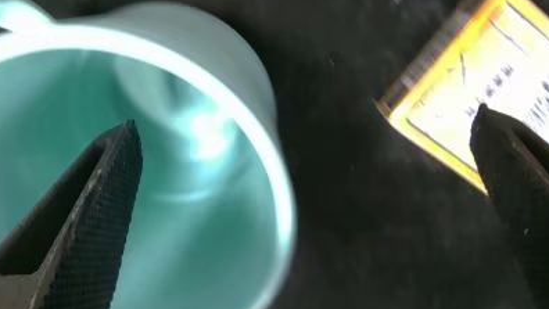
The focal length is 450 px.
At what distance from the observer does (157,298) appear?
0.12m

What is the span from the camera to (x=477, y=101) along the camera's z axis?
16.3 centimetres

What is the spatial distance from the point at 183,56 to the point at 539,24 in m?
0.13

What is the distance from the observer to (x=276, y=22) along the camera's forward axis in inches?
6.50

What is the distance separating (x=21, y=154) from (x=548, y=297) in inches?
5.34

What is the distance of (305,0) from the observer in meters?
0.16

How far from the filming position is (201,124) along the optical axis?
0.18m

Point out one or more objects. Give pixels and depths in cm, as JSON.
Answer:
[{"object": "pale teal mug", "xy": [175, 222], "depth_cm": 16.0}]

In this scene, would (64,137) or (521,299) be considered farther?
(521,299)

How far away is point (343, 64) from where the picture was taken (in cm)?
17.2

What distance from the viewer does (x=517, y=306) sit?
223 millimetres

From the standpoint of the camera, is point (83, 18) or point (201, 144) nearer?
point (83, 18)

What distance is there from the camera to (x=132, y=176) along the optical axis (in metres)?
0.11

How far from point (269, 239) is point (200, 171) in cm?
8.4

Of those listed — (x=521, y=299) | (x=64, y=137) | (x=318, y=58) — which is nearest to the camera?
(x=64, y=137)

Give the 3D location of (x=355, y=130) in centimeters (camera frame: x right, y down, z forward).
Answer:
(3.3, -1.0, 18.4)

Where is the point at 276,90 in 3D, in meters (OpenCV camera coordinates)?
(0.001, -0.025, 0.176)

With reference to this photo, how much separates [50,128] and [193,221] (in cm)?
5.6
